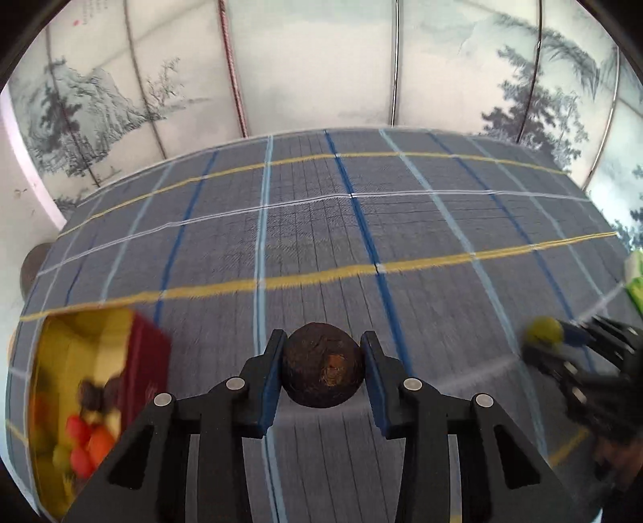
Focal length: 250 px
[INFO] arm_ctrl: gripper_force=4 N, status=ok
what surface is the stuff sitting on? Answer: It's a table surface covered in grey plaid cloth with blue, yellow and white lines.
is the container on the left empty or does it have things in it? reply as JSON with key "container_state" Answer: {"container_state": "has things in it"}
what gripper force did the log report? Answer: The log reported a gripper force of 4 N.
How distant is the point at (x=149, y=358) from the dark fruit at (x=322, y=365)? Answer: Just about 0.140 meters.
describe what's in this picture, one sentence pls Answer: A black gripper holds a dark round fruit-like object over a grey plaid cloth, with a yellow and red box of colourful fruit-like items on the left, another black gripper on the right, and panels painted with trees and mountains behind.
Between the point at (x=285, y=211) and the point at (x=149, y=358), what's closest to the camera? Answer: The point at (x=149, y=358) is nearer.
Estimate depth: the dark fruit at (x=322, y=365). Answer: Close to 0.088 meters.
